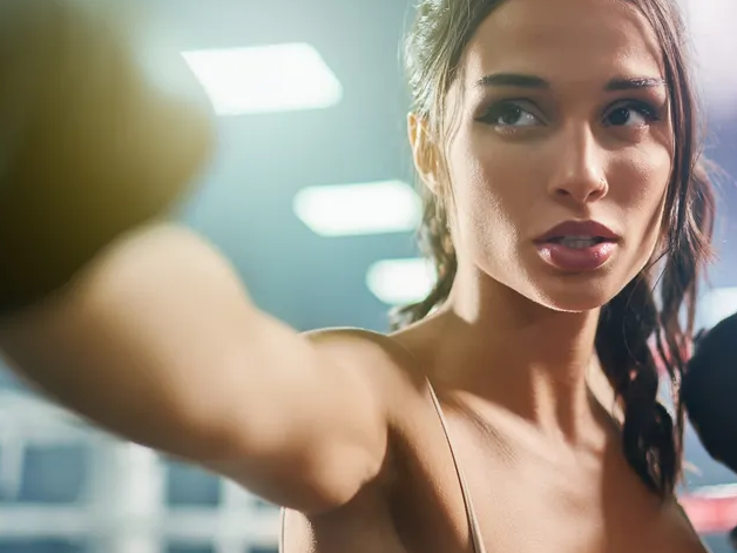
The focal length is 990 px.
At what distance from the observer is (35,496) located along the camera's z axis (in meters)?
4.10

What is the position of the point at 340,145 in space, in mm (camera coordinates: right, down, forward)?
(-155, -789, 6071)

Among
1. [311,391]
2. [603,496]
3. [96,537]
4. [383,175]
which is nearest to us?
[311,391]

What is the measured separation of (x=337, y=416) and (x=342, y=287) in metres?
8.48

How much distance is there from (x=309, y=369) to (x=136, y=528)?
215 cm

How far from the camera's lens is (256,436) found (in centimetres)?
44

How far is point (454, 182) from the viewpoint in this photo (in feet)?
2.30

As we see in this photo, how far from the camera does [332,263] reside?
8.56m

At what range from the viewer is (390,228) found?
776cm

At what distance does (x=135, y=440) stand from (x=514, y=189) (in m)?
0.35

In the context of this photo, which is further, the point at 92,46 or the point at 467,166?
the point at 467,166

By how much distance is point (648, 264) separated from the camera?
0.75 meters

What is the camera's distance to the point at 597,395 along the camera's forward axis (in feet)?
2.94

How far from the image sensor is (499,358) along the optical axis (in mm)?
771

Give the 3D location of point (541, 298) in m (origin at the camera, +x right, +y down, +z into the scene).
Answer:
(0.11, 0.01, 0.63)

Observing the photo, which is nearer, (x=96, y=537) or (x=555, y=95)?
(x=555, y=95)

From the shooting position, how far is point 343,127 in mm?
5825

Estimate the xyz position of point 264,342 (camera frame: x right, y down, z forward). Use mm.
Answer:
(-45, 29, 439)

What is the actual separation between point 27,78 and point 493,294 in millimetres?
556

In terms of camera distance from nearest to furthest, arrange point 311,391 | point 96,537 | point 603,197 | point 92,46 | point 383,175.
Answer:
point 92,46
point 311,391
point 603,197
point 96,537
point 383,175

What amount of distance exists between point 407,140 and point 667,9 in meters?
0.23

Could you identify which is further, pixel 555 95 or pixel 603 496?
pixel 603 496

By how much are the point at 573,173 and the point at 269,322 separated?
0.26 metres
